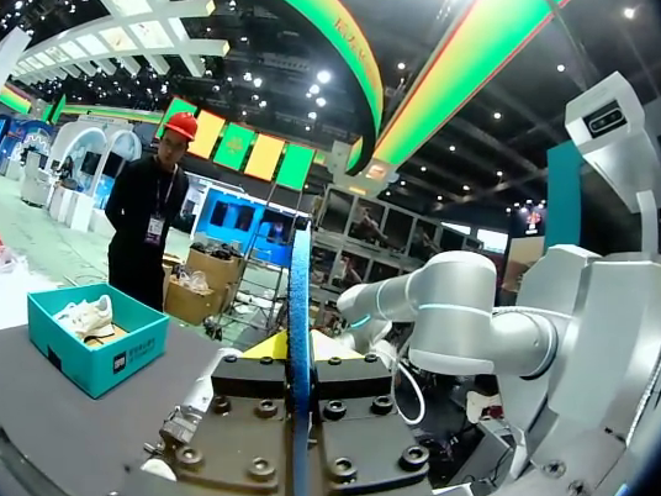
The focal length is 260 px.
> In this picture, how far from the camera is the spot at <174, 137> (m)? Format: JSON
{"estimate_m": 1.05}
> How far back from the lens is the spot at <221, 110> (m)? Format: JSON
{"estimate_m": 6.37}
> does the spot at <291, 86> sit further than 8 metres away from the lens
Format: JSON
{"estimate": false}
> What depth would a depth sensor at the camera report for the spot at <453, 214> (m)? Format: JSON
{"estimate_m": 7.49}
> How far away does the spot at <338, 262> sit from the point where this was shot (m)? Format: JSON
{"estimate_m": 2.36}
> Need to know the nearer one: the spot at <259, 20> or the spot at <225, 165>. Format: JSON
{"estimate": "spot at <259, 20>"}
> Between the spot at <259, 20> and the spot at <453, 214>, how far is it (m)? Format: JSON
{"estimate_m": 7.37}
